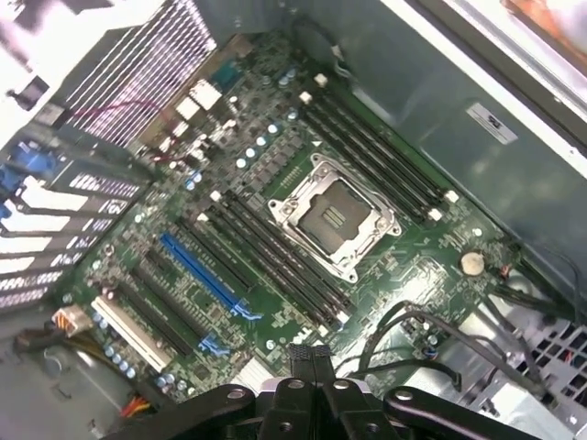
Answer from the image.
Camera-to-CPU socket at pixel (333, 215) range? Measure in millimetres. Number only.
317
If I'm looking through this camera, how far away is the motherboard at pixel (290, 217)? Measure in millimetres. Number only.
312
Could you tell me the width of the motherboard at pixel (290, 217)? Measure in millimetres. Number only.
312
